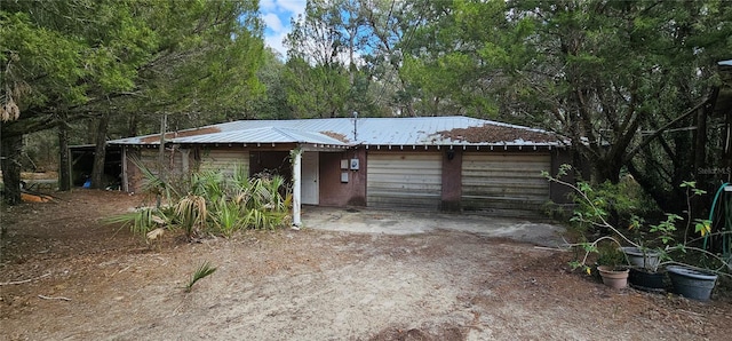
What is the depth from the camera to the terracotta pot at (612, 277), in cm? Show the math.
Edges: (596, 268), (629, 272)
Actual span parallel to the image plane ~ 36.6 cm
Span in pixels = sqrt((629 - 596)**2 + (272 - 268)**2) = 33 px
Focal length ~ 370 px
Depth = focal length * actual span / span in pixels = 370 * 36.6 / 33 = 410.4 cm
